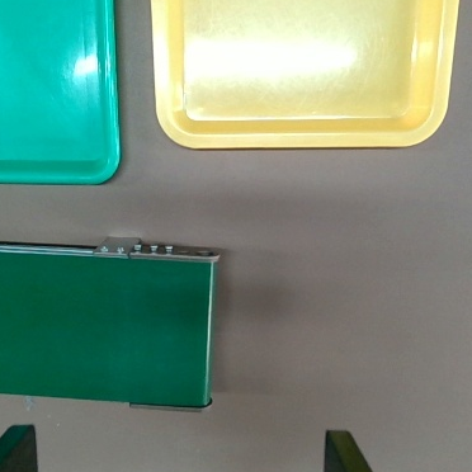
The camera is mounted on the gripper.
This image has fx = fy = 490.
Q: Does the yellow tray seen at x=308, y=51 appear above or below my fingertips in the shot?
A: The yellow tray seen at x=308, y=51 appears above the fingertips in the shot.
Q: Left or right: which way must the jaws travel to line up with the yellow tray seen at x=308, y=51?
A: Right!
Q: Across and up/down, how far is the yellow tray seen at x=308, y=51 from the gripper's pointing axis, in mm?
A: It's 99 mm right and 221 mm up in the gripper's frame.
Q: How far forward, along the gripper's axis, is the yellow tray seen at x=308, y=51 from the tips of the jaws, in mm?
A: About 319 mm along the axis.
